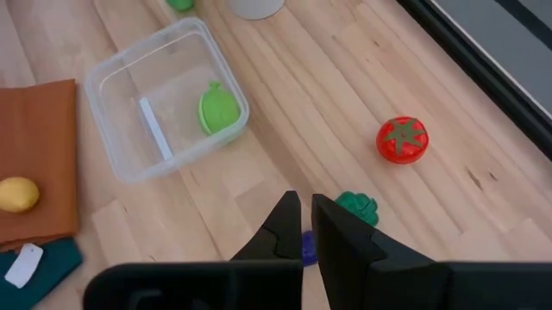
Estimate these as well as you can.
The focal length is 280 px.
finger-to-red tomato gap:
238 millimeters.
lateral correction for the dark green toy seen at [357, 202]:
Right: 75 millimeters.
the dark green toy seen at [357, 202] approach depth from fingertips:
160 millimeters.
